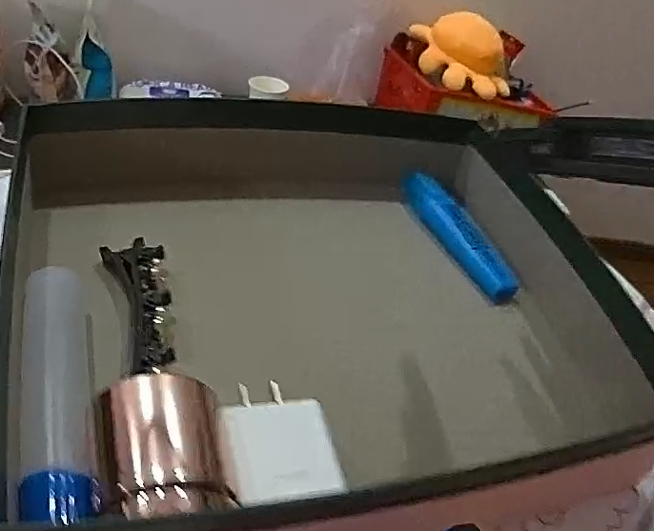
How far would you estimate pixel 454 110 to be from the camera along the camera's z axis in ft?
3.53

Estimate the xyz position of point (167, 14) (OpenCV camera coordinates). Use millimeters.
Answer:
(-274, -484, 1016)

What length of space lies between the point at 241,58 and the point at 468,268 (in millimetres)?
919

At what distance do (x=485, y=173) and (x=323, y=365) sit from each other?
0.19 meters

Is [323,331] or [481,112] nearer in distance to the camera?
[323,331]

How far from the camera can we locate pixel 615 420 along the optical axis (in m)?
0.26

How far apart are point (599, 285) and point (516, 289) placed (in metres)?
0.05

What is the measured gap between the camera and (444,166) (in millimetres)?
383

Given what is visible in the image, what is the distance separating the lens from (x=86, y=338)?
0.23 metres

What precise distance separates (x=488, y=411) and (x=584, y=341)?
0.243 ft

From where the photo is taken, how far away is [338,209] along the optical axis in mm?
350

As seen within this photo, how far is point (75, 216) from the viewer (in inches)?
11.42

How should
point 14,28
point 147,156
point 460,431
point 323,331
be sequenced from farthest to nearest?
point 14,28, point 147,156, point 323,331, point 460,431

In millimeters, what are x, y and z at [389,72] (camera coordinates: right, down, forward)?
(141, -396, 1167)

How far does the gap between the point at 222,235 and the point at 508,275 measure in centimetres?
16.2

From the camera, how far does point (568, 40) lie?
4.258 feet

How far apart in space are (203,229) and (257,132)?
0.217ft

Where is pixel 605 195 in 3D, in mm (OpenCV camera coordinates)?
(900, -247, 1724)

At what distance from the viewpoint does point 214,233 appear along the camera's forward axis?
305 millimetres

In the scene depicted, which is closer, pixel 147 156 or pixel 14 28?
pixel 147 156

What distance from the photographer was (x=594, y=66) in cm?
136.7

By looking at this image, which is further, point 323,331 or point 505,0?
point 505,0

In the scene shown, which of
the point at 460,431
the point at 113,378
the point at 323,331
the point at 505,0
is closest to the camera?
the point at 113,378
